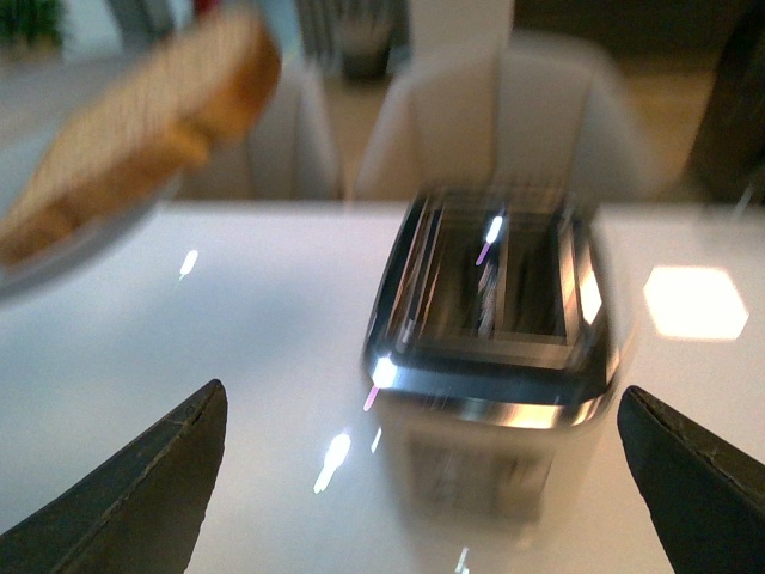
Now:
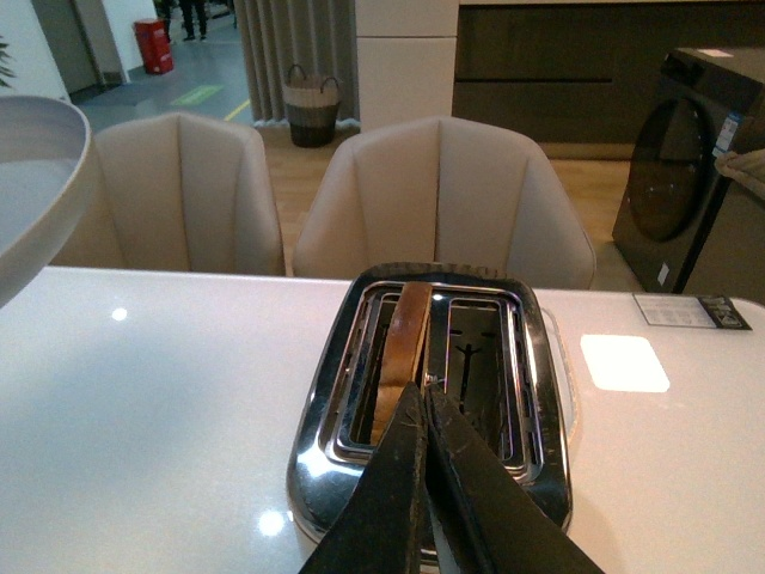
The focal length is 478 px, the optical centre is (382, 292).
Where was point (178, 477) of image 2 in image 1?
[264, 385]
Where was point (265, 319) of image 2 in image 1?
[331, 249]
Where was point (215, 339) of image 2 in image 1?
[286, 267]
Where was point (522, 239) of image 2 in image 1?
[585, 161]
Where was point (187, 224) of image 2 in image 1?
[251, 163]
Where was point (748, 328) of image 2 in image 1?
out of view
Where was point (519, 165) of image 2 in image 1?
[582, 82]
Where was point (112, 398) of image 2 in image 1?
[202, 321]
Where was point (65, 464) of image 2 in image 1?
[169, 374]
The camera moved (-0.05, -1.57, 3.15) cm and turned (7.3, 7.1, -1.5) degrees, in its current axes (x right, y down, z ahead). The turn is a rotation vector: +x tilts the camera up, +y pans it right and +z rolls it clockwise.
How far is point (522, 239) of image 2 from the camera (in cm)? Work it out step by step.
Same point in image 1: (585, 161)
Lens distortion: small
With the camera's turn undone = (585, 161) rotated by (-7.3, -7.1, 1.5) degrees = (516, 233)
Shift in x = 516 − 522 = -6 px, too small to triangulate
Depth by eye ≈ 83.1 cm
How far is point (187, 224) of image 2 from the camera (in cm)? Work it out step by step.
Same point in image 1: (251, 163)
Lens distortion: small
With the camera's turn undone = (251, 163) rotated by (-7.3, -7.1, 1.5) degrees = (192, 218)
Shift in y = 218 − 224 = -6 px, too small to triangulate
Depth by eye ≈ 94.4 cm
